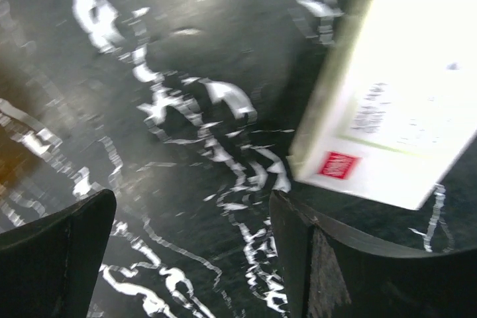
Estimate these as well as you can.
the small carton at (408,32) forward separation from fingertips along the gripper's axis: 2cm
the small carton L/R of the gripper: right
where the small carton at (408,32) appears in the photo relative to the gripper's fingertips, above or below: above
